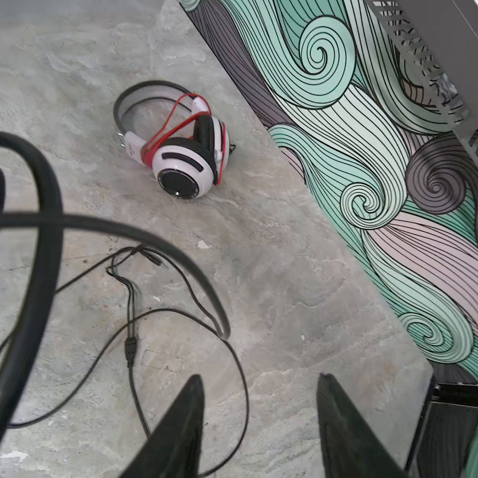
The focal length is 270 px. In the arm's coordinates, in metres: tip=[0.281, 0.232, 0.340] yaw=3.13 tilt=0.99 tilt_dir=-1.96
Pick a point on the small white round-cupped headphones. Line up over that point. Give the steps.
Small white round-cupped headphones: at (187, 161)
Going straight down, the gripper lands at: (133, 370)
Error right in the picture: about 0.017 m
Error up in the picture: about 0.268 m
Picture right, in the arm's axes = (cos(yaw), sin(yaw)) = (cos(3.13), sin(3.13)) = (-1.000, 0.012)
Picture up, in the arm's axes = (-sin(yaw), cos(yaw)) = (-0.012, -1.000)
Move = error right * picture right + error up * picture up = 0.017 * (-1.000, 0.012) + 0.268 * (-0.012, -1.000) = (-0.020, -0.268) m
Target = tip + move = (0.281, 0.232) + (-0.020, -0.268) = (0.261, -0.036) m
Distance to move = sqrt((-0.020)^2 + (-0.268)^2) = 0.269 m
Lined up before the move (within 0.02 m)? 0.269 >= 0.02, so no
